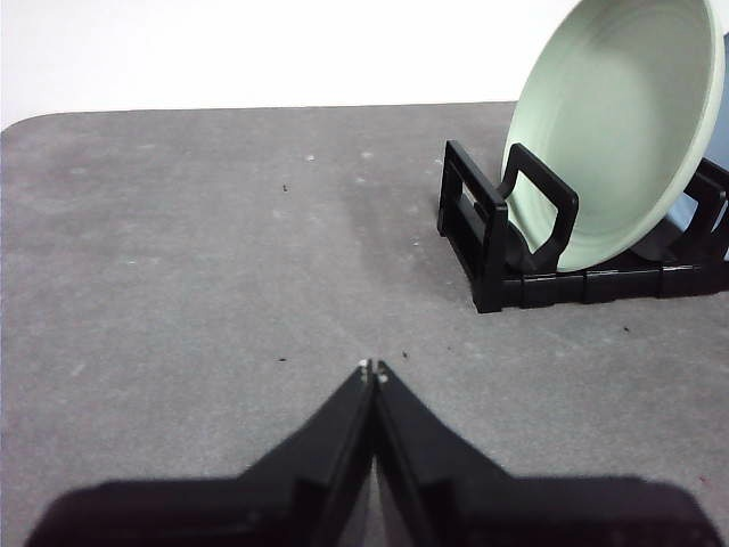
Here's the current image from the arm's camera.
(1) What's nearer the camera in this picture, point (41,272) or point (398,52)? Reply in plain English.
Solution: point (41,272)
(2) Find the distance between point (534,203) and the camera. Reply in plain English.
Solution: The camera is 15.8 inches from point (534,203).
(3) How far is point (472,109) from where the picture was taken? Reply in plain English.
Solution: Approximately 29.0 inches.
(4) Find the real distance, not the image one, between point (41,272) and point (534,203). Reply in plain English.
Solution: Roughly 14.6 inches.
